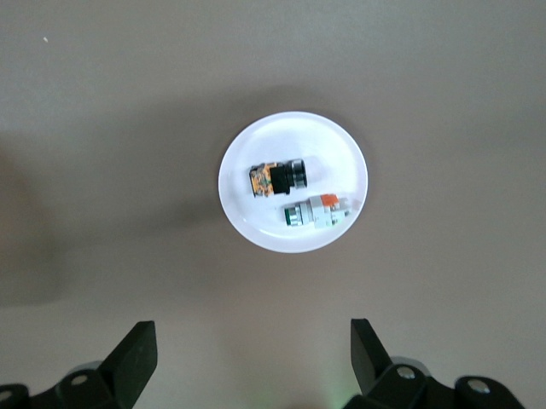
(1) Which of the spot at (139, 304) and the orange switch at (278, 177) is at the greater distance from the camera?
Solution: spot at (139, 304)
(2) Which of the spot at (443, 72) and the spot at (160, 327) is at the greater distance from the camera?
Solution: spot at (160, 327)
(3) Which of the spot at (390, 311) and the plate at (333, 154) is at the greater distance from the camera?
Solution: spot at (390, 311)
